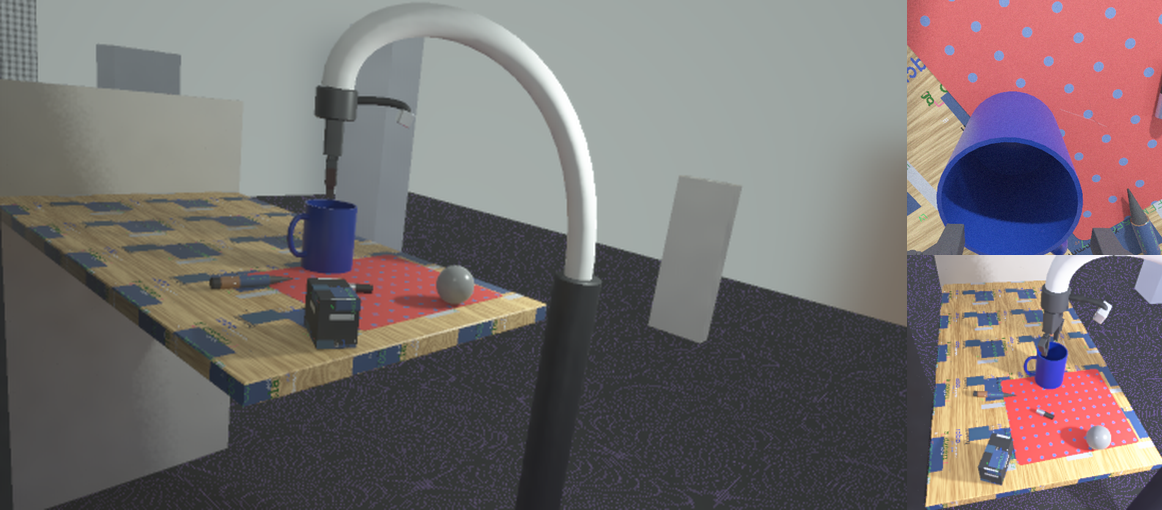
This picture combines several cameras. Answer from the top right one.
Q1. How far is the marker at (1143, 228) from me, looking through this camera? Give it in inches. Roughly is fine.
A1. The camera is 12 in from the marker at (1143, 228).

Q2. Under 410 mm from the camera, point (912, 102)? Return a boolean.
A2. true

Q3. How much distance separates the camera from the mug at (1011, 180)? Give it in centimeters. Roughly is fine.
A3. 28 cm, roughly.

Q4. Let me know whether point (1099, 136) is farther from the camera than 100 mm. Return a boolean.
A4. true

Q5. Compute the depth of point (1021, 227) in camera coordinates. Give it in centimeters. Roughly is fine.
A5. Around 21 cm.

